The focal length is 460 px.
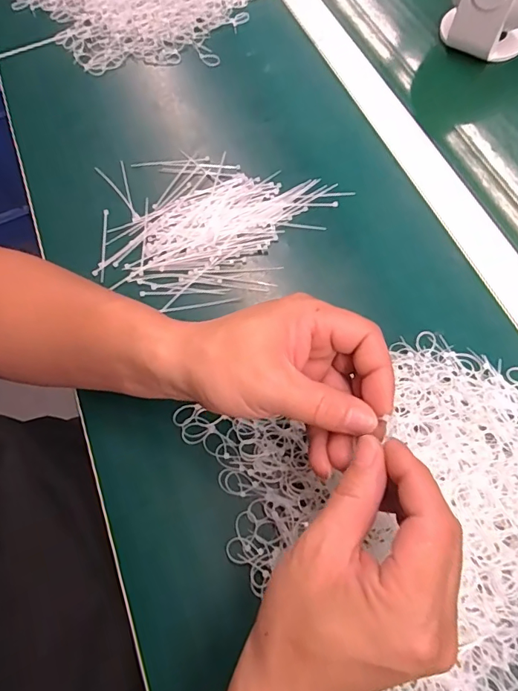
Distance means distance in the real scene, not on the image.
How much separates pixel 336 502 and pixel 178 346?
0.390 feet

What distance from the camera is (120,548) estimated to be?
1.102 ft

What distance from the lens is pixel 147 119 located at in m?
0.47

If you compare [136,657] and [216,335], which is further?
[136,657]

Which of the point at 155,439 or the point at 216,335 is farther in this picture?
the point at 155,439

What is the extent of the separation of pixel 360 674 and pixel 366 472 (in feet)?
0.27

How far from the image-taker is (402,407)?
33.4 centimetres

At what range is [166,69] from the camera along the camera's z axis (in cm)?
49.8

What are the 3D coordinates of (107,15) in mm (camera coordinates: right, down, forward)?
(-183, -396, 520)

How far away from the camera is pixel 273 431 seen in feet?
1.14

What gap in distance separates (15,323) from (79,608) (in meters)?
0.19

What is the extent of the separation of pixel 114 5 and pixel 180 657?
2.154 feet

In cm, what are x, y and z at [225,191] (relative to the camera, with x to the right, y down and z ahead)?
(-3.2, -14.7, 42.6)

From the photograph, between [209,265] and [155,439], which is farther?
[209,265]

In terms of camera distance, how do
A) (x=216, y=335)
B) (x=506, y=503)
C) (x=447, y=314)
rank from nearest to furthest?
(x=216, y=335), (x=506, y=503), (x=447, y=314)

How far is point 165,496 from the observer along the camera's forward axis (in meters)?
0.35

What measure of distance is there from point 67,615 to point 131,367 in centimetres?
15.8

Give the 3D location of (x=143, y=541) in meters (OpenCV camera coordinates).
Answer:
(-0.084, 0.139, 0.339)

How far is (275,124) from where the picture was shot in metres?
0.46

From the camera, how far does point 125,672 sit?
299 millimetres

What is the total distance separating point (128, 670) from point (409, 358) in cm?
28.1

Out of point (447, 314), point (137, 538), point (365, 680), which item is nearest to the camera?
point (365, 680)

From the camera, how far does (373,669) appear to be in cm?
20.0
